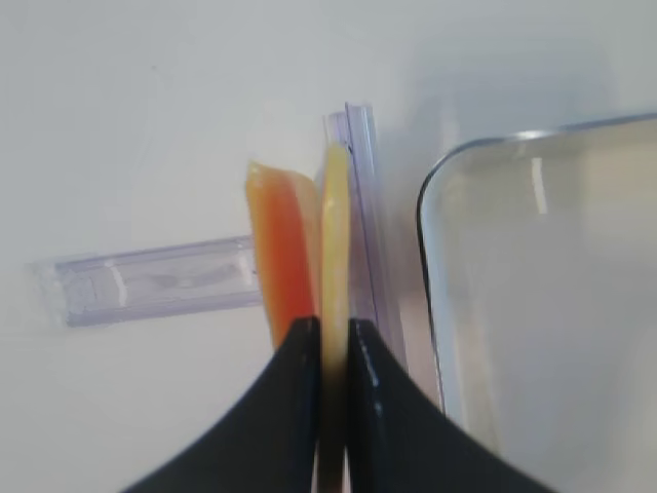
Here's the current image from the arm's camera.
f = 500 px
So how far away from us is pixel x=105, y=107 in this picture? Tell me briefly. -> Close to 0.251 metres.
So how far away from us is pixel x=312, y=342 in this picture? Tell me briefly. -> Close to 0.102 metres.
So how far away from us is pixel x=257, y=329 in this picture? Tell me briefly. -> Close to 0.255 metres.
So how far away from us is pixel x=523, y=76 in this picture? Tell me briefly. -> Close to 0.219 metres.
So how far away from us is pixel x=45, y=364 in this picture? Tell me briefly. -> Close to 0.277 metres.
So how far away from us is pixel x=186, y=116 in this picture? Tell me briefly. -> Close to 0.245 metres.
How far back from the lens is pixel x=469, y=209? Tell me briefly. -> Close to 0.232 metres.
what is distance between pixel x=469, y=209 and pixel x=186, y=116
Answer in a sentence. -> The distance is about 0.142 metres.
